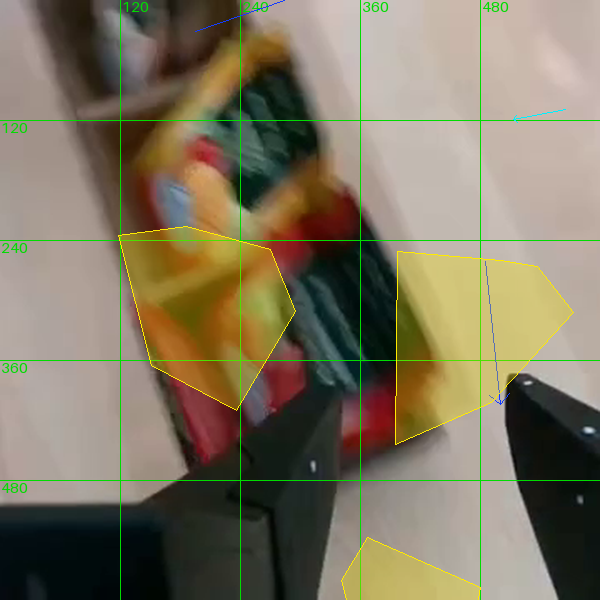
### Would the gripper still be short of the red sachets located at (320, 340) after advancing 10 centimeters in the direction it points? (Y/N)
N

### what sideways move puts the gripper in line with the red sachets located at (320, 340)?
2.7 centimeters left, roughly.

